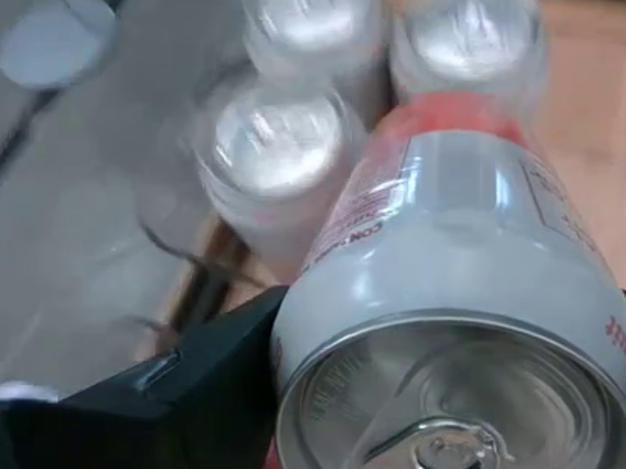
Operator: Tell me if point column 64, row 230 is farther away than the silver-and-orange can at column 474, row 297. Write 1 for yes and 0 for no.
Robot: 1
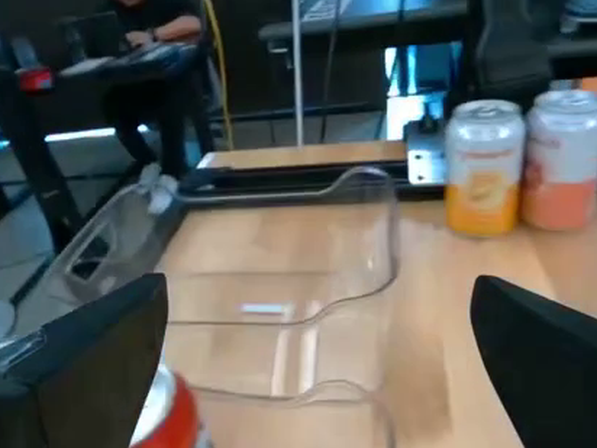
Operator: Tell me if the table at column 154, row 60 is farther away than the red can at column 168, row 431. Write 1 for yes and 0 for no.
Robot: 1
